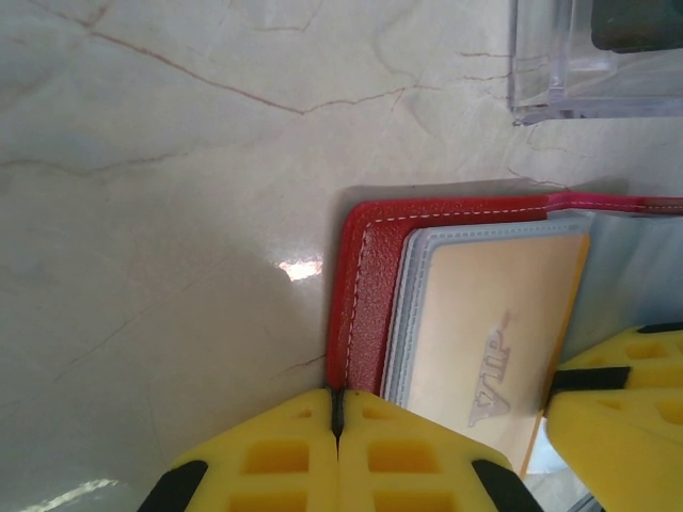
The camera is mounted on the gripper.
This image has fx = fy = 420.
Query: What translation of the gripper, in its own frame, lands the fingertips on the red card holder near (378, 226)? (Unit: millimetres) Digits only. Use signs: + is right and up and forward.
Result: (8, 42, 8)
